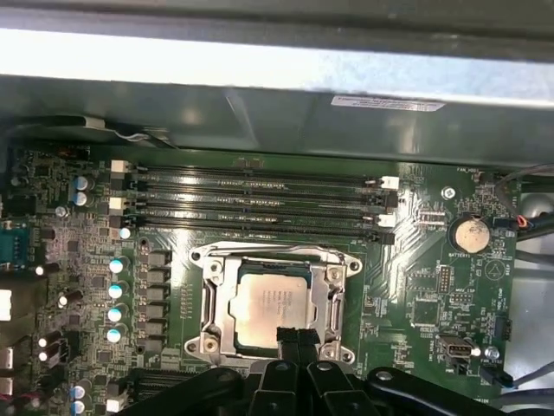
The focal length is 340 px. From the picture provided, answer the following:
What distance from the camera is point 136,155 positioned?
0.669 ft

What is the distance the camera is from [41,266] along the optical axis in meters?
0.196

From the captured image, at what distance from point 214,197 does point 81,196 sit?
7.6 centimetres

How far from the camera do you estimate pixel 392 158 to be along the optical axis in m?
0.186

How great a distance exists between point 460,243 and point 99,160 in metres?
0.219

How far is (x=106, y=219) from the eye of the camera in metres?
0.206

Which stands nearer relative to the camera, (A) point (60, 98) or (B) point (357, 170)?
(A) point (60, 98)

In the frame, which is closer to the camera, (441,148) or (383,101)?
(383,101)

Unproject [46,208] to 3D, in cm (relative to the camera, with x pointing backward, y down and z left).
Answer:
(-20.6, -0.2, 14.0)

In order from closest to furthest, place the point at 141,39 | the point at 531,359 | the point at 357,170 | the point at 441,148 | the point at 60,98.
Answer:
the point at 141,39
the point at 60,98
the point at 441,148
the point at 357,170
the point at 531,359

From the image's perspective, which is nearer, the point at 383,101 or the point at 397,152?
the point at 383,101

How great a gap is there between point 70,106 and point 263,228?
114 millimetres

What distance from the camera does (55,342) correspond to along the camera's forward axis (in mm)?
204

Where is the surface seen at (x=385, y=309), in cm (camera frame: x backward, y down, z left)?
(-20.7, 5.9, -6.6)

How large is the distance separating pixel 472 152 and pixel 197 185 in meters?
0.145

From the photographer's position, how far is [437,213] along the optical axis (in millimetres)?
204

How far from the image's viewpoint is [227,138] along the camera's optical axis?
0.175 meters

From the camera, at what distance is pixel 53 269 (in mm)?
203

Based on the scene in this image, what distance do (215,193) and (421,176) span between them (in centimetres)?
12.3

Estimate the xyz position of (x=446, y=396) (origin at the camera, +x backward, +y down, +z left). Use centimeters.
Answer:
(-9.7, 5.3, -4.9)

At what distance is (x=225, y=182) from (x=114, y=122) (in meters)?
0.067

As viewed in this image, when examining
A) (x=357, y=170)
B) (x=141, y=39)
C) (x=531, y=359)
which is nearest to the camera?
(x=141, y=39)

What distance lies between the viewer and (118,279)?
0.207 metres
